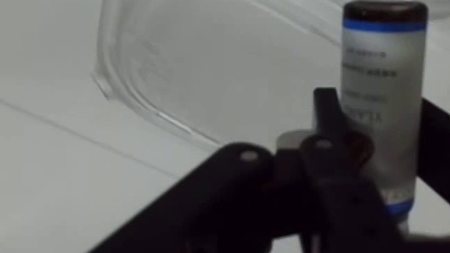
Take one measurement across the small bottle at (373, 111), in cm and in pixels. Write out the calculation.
Physical span ≈ 2.3 cm
Edge pixels: (342, 110), (421, 115)
Span in pixels = √((421 - 342)² + (115 - 110)²) = 79 px
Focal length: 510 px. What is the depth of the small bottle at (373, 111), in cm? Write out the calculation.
Distance from the camera = focal length × physical span / span in pixels = 510 × 2.3 / 79 = 14.8 cm
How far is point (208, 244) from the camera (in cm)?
10.0
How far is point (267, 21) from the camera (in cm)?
31.0
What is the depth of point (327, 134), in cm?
13.5
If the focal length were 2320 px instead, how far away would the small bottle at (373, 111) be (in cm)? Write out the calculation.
Distance from the camera = focal length × physical span / span in pixels = 2320 × 2.3 / 79 = 67.5 cm
